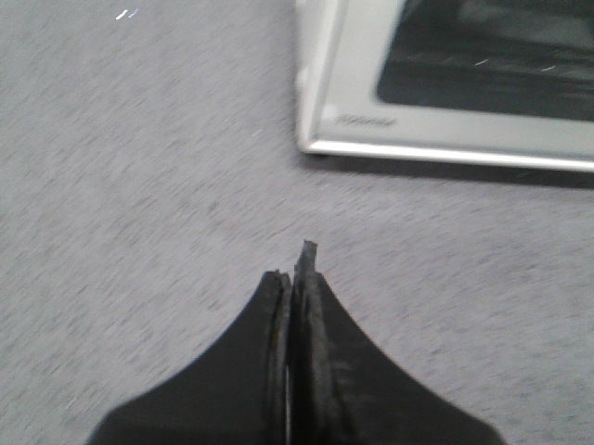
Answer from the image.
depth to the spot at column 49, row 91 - 0.388 meters.
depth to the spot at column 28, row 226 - 0.295 meters.
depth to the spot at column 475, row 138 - 0.334 meters.
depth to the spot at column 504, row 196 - 0.364 meters.
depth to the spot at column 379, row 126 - 0.323 meters.
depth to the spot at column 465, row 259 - 0.317 meters.
